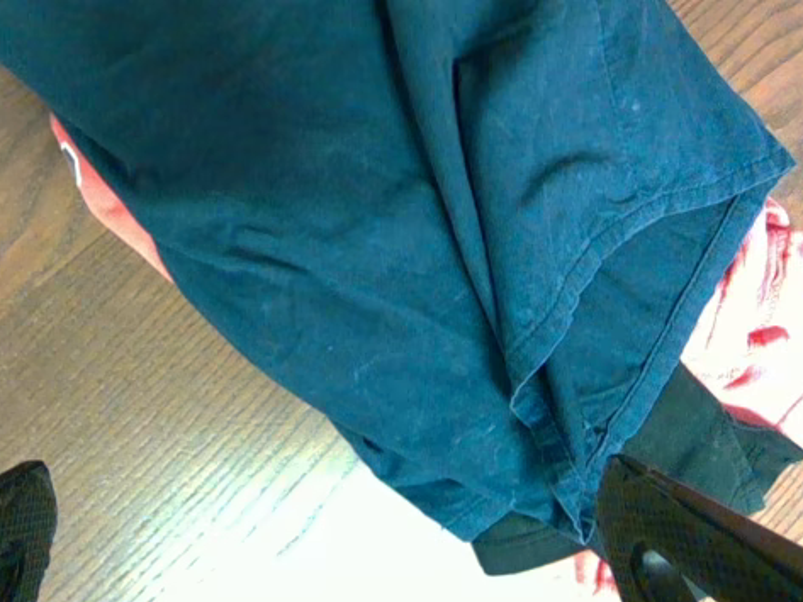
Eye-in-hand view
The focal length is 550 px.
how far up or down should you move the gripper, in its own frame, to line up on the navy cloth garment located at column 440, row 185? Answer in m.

up by 0.023 m

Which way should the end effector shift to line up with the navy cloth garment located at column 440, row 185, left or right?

right

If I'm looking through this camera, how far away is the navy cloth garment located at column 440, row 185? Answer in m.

about 0.216 m

